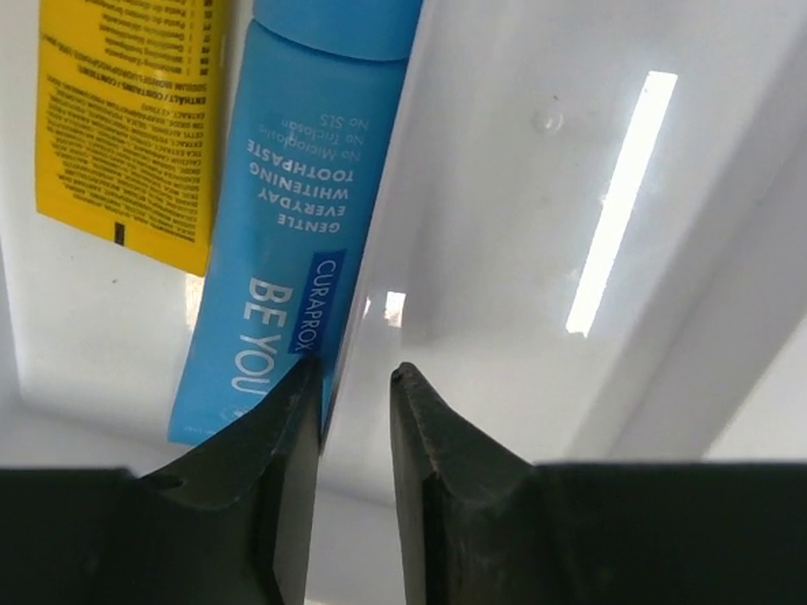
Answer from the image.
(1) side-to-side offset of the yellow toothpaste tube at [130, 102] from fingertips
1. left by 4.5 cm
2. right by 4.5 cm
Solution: 1. left by 4.5 cm
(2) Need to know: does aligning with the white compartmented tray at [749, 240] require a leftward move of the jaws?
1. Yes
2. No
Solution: 2. No
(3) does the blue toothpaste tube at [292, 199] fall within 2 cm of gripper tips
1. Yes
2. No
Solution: 2. No
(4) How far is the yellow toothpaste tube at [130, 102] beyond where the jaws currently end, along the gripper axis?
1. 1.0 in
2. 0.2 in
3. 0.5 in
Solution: 1. 1.0 in
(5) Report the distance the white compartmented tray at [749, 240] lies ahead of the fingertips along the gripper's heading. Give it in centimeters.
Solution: 1.2 cm
